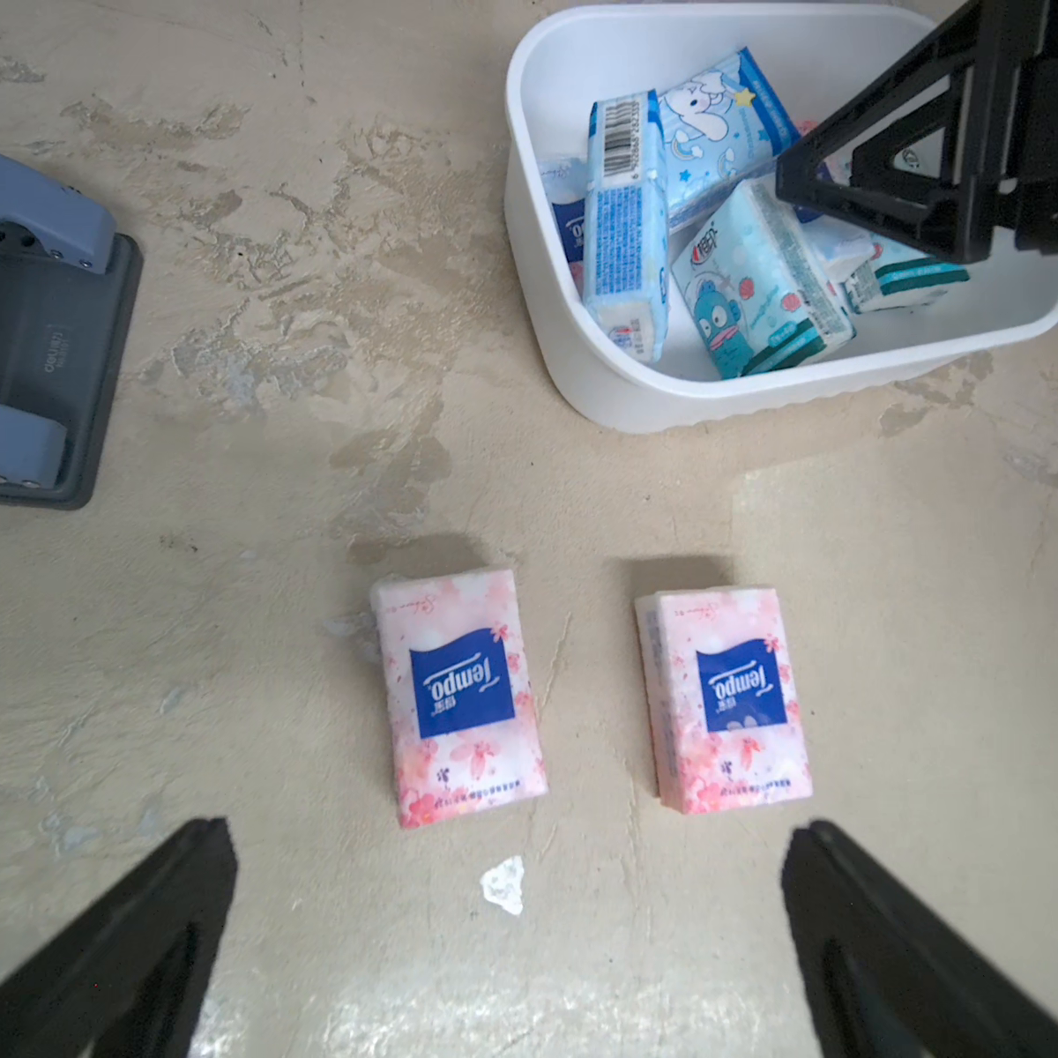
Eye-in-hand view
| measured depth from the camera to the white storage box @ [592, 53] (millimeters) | 253 |
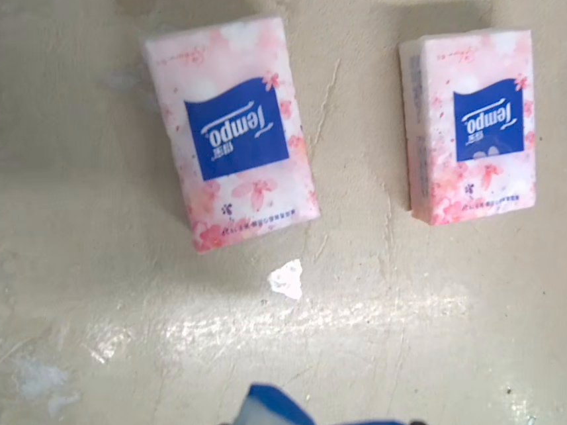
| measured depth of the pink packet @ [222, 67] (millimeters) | 154 |
